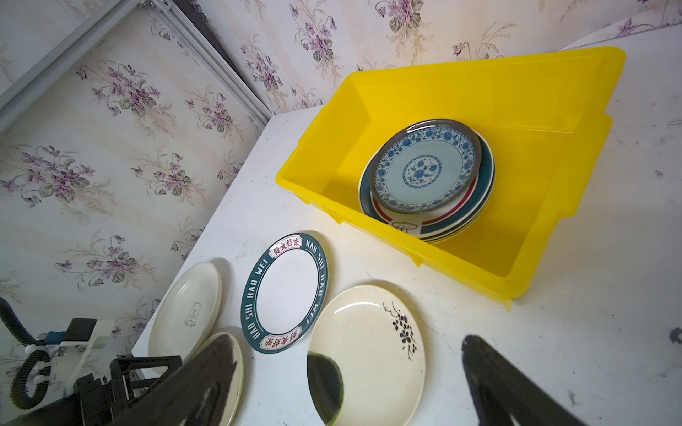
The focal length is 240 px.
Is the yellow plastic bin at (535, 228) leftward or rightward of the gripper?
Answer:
right
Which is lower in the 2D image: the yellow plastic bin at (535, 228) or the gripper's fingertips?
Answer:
the gripper's fingertips
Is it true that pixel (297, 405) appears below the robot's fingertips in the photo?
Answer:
yes
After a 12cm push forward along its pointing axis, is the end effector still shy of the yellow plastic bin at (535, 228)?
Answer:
no
